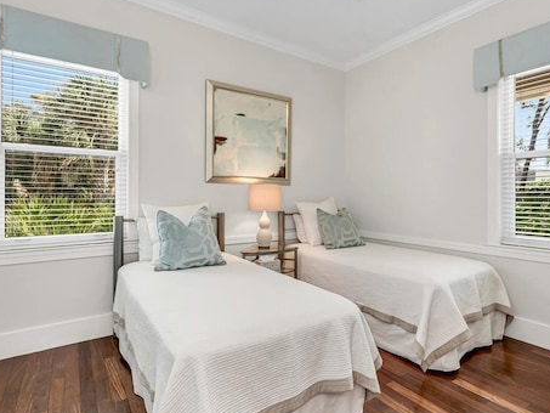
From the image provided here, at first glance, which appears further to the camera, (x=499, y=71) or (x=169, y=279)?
(x=499, y=71)

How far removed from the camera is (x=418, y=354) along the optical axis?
2.16m

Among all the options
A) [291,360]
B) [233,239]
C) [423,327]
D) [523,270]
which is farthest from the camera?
[233,239]

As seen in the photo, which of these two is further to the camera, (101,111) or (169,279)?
(101,111)

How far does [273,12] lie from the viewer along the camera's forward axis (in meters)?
3.08

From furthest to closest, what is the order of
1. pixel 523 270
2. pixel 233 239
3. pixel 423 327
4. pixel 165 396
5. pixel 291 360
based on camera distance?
pixel 233 239 > pixel 523 270 > pixel 423 327 > pixel 291 360 > pixel 165 396

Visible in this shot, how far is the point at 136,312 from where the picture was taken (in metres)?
1.88

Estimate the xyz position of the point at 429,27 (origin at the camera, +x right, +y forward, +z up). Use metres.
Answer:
(1.47, 3.16, 1.71)

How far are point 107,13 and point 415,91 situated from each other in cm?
283

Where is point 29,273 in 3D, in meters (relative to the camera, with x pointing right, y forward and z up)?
(-1.75, 2.56, -0.48)

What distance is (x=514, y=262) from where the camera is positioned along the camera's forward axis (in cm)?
263

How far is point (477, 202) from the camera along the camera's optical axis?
2.86 meters

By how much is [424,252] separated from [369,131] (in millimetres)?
1523

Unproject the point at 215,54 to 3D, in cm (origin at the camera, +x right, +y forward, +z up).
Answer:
(-56, 329, 146)

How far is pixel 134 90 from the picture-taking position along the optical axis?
9.49 feet

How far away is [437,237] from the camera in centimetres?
318

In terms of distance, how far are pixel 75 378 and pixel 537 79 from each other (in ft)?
12.7

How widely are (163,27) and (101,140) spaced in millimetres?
1128

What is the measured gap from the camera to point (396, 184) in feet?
11.7

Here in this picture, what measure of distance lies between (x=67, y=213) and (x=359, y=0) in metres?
2.93

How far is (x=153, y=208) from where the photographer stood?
284cm

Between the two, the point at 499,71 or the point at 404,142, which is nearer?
the point at 499,71

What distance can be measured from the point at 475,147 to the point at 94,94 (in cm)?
320
